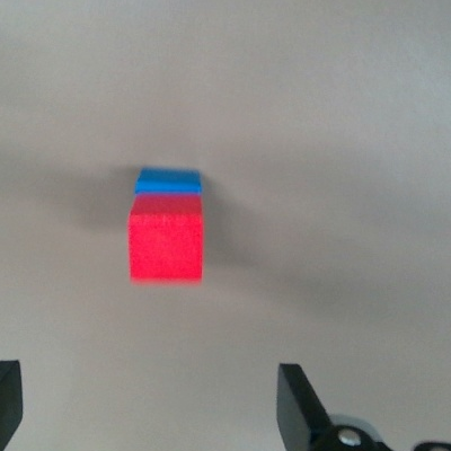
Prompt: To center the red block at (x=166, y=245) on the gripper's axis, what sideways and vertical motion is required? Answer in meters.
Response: 0.001 meters to the right, 0.026 meters up.

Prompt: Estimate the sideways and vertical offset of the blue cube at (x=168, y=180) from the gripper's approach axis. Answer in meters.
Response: 0.001 meters to the right, 0.066 meters up.

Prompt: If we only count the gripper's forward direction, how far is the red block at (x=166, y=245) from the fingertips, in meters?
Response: About 0.127 meters.

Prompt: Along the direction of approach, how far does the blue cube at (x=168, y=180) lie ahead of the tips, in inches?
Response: About 7.1 inches.

